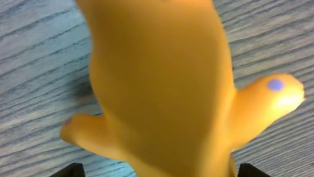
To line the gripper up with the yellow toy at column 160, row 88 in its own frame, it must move 4.4 cm up.
